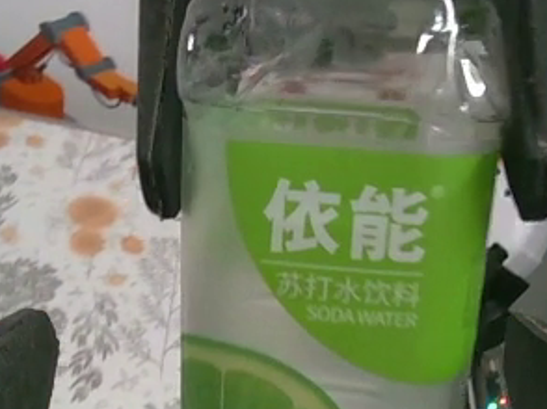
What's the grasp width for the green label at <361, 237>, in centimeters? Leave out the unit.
4.1
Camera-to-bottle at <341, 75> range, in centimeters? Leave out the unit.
11.4
